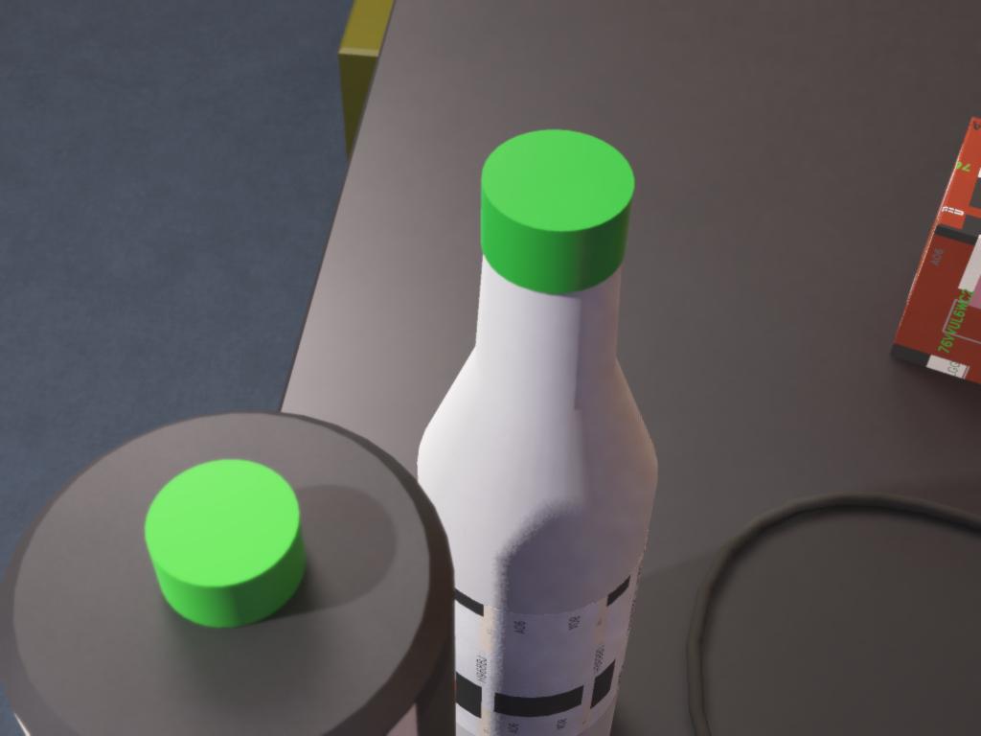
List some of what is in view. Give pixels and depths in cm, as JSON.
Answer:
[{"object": "cap", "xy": [226, 542], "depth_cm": 20.3}]

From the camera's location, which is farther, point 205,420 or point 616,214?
point 616,214

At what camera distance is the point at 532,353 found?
278 mm

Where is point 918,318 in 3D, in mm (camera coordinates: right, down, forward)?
(168, -19, 521)

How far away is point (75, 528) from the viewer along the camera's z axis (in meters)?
0.219

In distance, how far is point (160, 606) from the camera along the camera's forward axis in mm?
209

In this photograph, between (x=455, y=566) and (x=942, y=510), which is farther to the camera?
(x=942, y=510)

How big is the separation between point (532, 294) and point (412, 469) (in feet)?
0.797

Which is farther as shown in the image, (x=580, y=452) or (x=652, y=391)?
(x=652, y=391)

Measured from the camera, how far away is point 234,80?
1.987 m

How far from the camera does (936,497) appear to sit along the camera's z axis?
1.625 ft

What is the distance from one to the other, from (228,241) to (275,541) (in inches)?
63.05

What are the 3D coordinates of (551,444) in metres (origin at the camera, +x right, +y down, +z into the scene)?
(0.014, 0.017, 0.295)

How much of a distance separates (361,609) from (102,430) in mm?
1409

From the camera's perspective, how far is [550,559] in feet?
1.021

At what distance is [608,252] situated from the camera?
0.261m

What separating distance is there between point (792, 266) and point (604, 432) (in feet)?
0.983

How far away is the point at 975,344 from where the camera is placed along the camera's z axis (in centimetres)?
51.8
